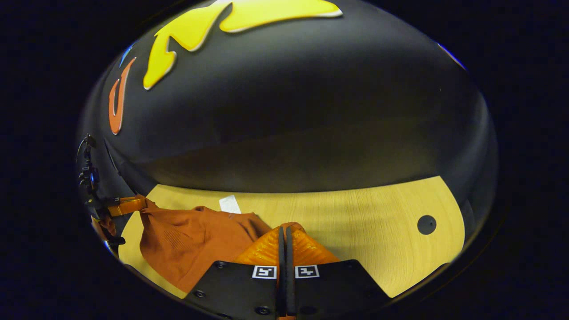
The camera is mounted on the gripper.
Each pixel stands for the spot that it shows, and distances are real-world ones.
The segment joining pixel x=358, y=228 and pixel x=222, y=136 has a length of 291 mm.
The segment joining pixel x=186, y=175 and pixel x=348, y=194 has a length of 402 mm.
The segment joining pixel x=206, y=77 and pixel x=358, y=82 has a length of 186 mm.
